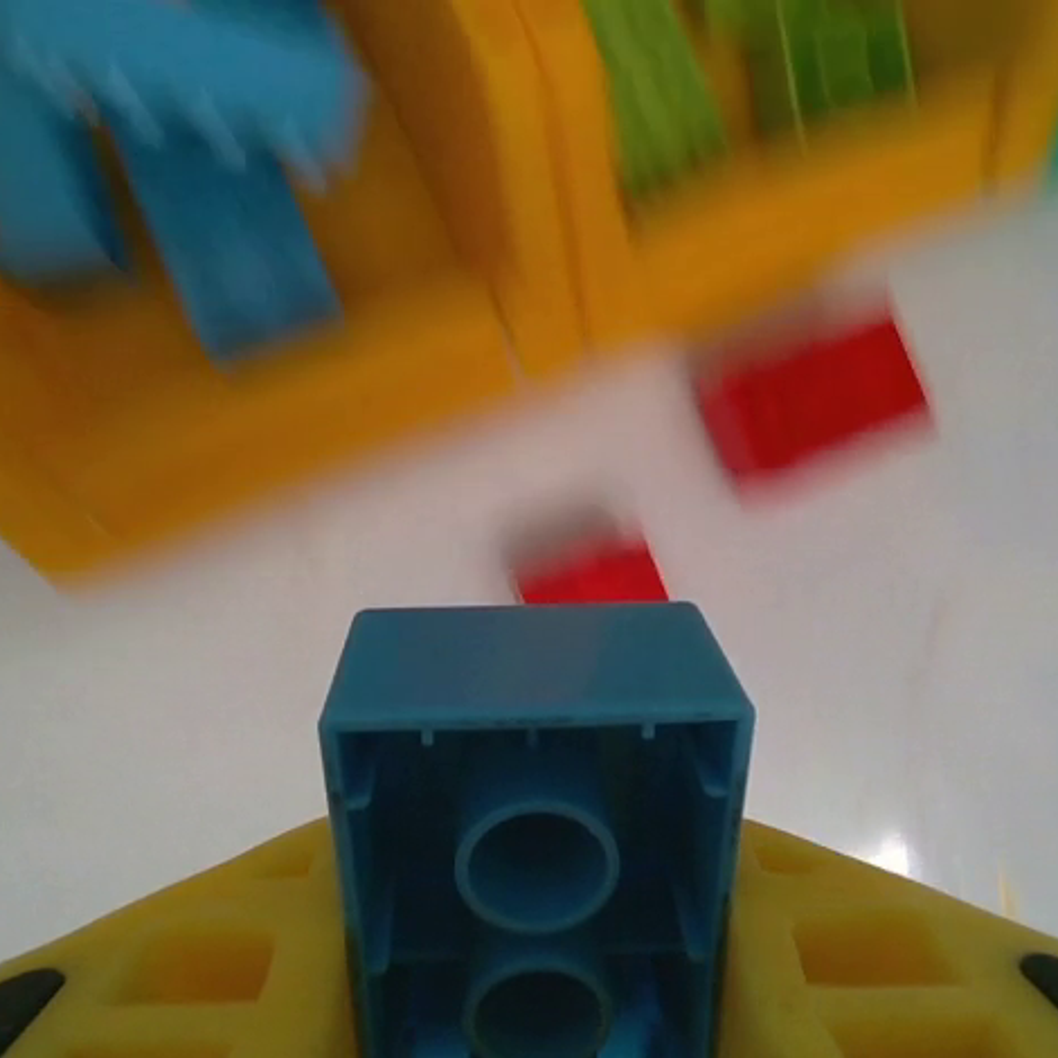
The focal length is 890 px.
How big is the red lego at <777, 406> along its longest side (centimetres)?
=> Approximately 5.1 centimetres.
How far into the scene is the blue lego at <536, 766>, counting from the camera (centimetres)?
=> Approximately 6.8 centimetres.
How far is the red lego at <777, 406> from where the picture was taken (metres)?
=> Approximately 0.210 metres.
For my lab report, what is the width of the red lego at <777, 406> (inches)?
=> Approximately 1.0 inches.
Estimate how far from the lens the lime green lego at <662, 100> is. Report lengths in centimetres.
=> Approximately 21.0 centimetres.
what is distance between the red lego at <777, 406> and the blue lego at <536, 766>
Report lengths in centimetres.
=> Approximately 16.1 centimetres.
